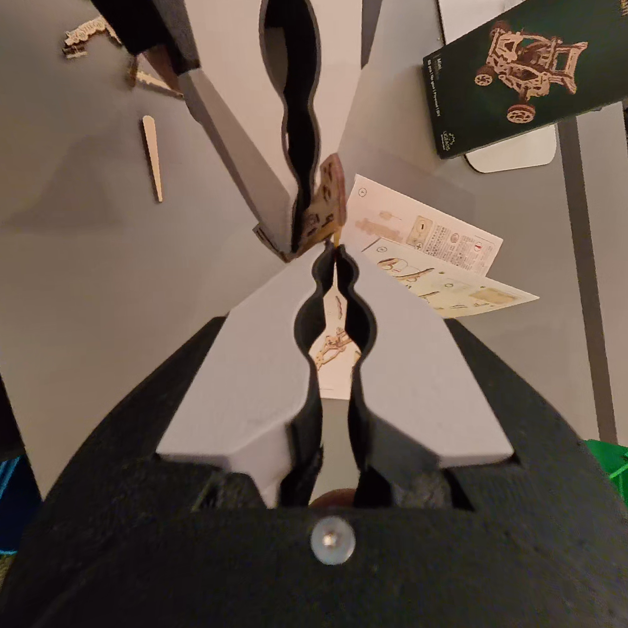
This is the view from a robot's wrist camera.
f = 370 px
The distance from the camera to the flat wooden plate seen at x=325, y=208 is 4.8 inches.
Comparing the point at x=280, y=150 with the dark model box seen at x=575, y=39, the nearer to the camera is the point at x=280, y=150.
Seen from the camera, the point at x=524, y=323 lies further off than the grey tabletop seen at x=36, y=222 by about 8.0 inches.
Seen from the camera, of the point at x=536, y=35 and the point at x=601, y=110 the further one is the point at x=601, y=110.
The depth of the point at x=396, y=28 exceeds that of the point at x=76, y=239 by 3.6 inches.
